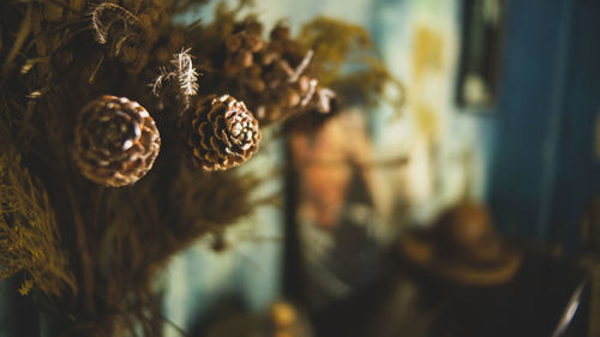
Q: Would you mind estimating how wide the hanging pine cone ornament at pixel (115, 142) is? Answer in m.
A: 0.061 m
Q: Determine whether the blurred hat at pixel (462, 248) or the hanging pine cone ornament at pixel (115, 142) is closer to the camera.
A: the hanging pine cone ornament
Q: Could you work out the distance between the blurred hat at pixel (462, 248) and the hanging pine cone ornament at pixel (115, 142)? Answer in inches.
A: 35.4 in
